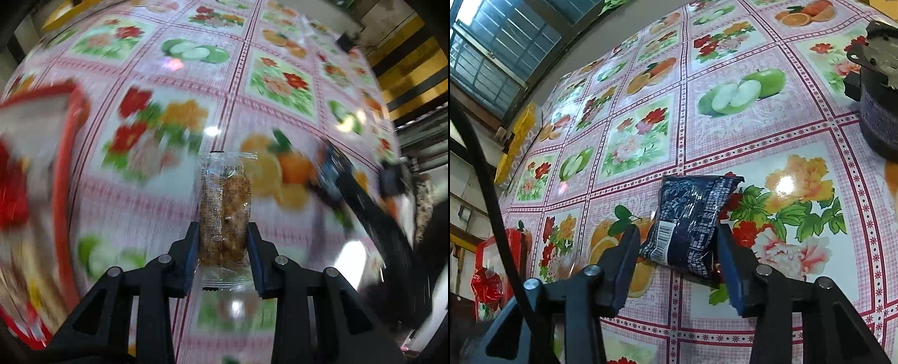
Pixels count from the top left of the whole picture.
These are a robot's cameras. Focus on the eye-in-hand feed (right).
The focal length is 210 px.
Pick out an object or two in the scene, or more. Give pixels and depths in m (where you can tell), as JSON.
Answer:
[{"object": "black electric motor", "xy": [896, 106]}, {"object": "red box", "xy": [489, 262]}, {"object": "dark blue snack packet", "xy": [690, 213], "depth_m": 0.126}, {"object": "yellow box", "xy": [518, 141], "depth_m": 0.374}]

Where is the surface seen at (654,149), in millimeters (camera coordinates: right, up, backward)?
(-20, 32, -207)

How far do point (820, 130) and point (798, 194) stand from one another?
0.166 feet

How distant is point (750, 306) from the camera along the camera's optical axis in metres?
0.062

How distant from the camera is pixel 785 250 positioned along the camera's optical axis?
0.344 ft

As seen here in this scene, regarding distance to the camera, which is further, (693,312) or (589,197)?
(589,197)

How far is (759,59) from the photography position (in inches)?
7.26

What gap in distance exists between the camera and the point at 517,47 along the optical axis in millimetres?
1117

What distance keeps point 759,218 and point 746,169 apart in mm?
38

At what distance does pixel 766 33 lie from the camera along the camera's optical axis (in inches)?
7.77

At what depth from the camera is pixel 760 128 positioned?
14.9cm

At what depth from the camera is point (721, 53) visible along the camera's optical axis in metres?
0.226

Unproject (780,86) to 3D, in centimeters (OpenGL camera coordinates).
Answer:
(9.2, 8.1, -15.4)

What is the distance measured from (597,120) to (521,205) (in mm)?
215

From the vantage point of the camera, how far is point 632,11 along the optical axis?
2.895 feet

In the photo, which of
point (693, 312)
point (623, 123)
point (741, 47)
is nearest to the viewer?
point (693, 312)

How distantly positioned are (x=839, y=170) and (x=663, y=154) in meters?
0.146

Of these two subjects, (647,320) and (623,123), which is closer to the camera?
(647,320)
